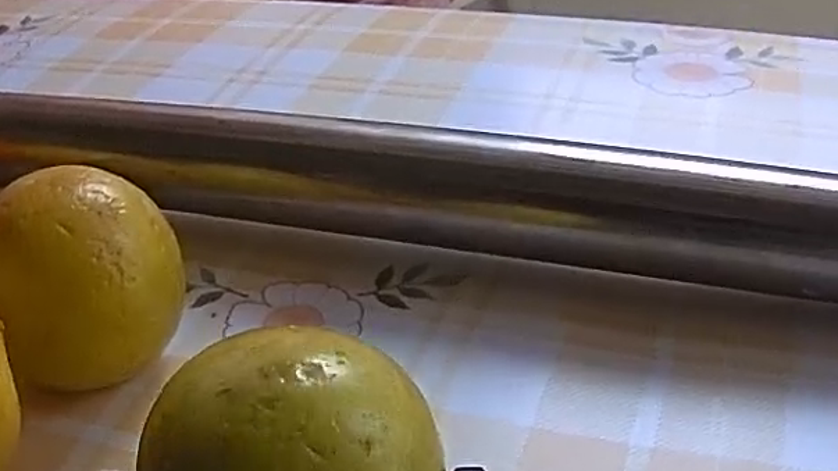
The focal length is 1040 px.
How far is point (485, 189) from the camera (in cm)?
22.6
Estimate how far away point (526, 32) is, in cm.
35.1
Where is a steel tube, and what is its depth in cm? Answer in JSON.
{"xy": [806, 235], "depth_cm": 19.8}
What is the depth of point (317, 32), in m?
0.372
